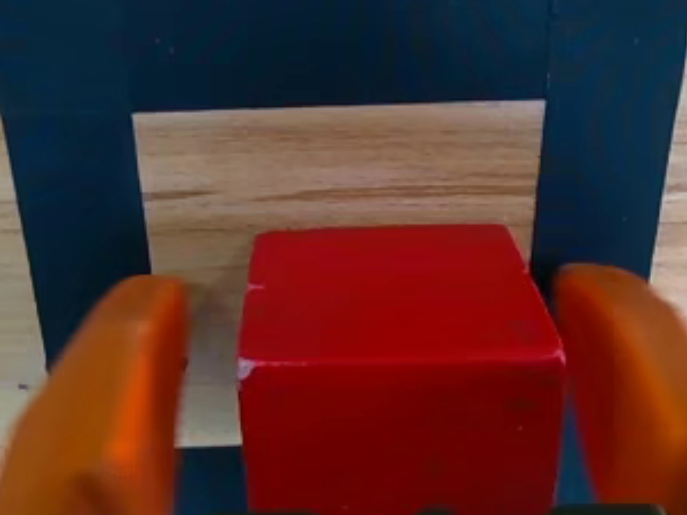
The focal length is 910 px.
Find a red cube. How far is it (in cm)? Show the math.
Location: (395, 362)
Edge pixels: (238, 388), (563, 377)
Size in the image = √((563 - 238)² + (388 - 377)²) = 325 px
Real size ≈ 4.0 cm
Depth = focal length · real size / size in the image = 910 · 4.0 / 325 = 11.2 cm
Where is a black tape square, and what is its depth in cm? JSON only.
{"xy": [337, 35], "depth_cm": 13.1}
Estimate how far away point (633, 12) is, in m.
0.129
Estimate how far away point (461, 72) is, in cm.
13.3
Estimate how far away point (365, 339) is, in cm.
11.5
